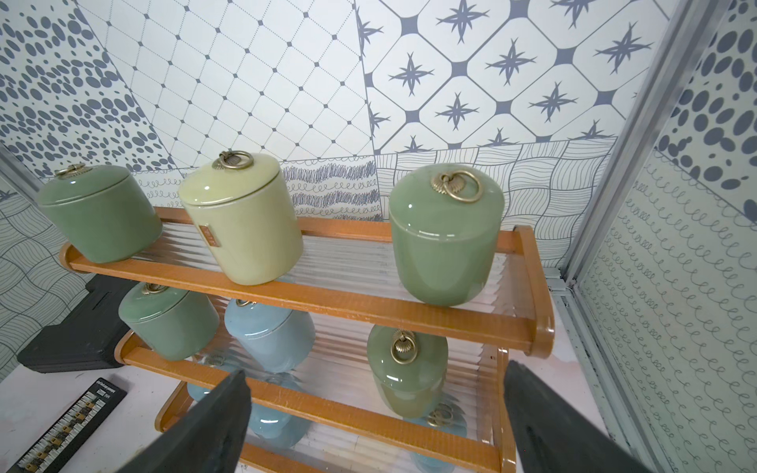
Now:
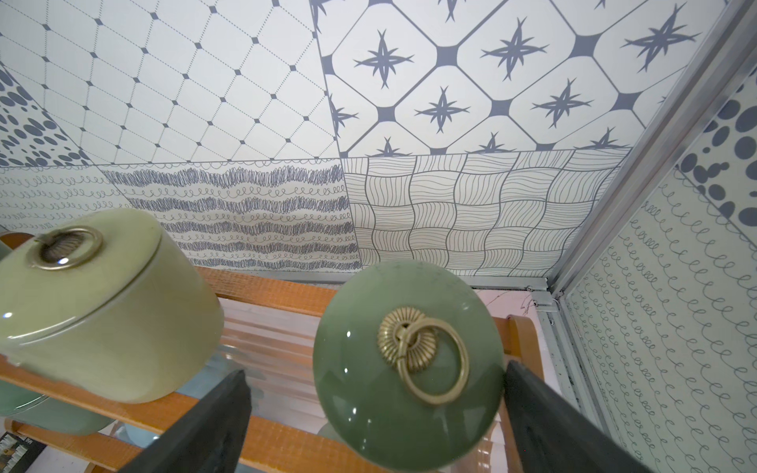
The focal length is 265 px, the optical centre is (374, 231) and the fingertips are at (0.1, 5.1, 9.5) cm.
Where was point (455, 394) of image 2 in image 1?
[476, 198]
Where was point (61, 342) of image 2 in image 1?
[220, 214]
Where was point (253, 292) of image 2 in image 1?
[322, 226]
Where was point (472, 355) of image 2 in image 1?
[485, 184]
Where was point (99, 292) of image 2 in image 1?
[253, 184]
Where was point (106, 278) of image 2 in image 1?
[253, 178]
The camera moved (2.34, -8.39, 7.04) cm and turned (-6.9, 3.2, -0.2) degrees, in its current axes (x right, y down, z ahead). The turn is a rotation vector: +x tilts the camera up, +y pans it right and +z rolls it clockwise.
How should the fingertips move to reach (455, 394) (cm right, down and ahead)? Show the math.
Match in image 1: (476, 198)
Lens distortion: small
Corrected for the turn = (476, 198) rotated by (6.9, -3.2, 0.2) degrees = (462, 166)
Disparity in y = 166 − 394 = -228 px
Pixels from centre = 166 − 231 = -65 px
Depth = (focal length × move down − pixels from centre × move ahead) ÷ disparity = (265 × (-8.39) − (-65) × 7.04) ÷ (-228) = (-2223.35 − (-457.6)) ÷ (-228) = -1765.75 ÷ (-228) = 7.7 cm
Right of the camera ≈ 2.4 cm
Down from the camera ≈ 4.4 cm
From the fingertips = (right, down, depth) − fingertips = (2.4, 4.4, 7.7) − (0.1, 5.1, 9.5) = (2.3, -0.7, -1.8) cm
Would the fingertips close on that exact spot? maybe
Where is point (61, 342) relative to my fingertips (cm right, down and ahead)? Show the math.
Match in image 1: (220, 214)
Lens distortion: small
Corrected for the turn = (220, 214) rotated by (6.9, -3.2, 0.2) degrees = (197, 180)
Disparity in y = 180 − 342 = -162 px
Pixels from centre = 180 − 231 = -51 px
Depth = (focal length × move down − pixels from centre × move ahead) ÷ disparity = (265 × (-8.39) − (-51) × 7.04) ÷ (-162) = (-2223.35 − (-359.04)) ÷ (-162) = -1864.31 ÷ (-162) = 11.5 cm
Right of the camera ≈ -13.6 cm
Down from the camera ≈ 4.5 cm
From the fingertips = (right, down, depth) − fingertips = (-13.6, 4.5, 11.5) − (0.1, 5.1, 9.5) = (-13.7, -0.6, 2.0) cm
Would the fingertips close on that exact spot? no
